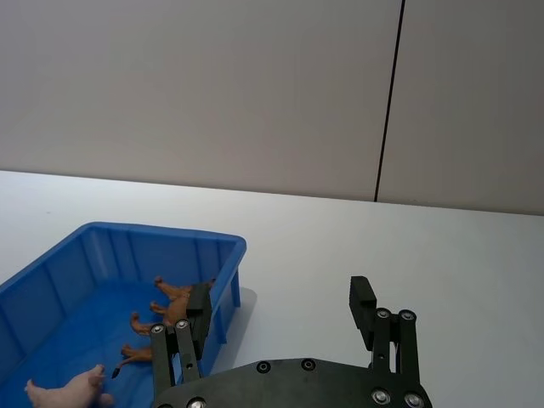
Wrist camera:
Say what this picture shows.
A black gripper is held over a white surface beside a blue plastic bin with toy animals in it.

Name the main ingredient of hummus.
Chickpeas.

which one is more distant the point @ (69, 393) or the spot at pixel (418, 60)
spot at pixel (418, 60)

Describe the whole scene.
A blue plastic bin holding brown and pink animal figures sits at the left on a white surface. Two dark gripper fingers reach in from the bottom edge, and the surface to the right is empty. Behind it is a plain, pale wall with a thin dark line running down it.

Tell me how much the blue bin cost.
Can't tell from the photo.

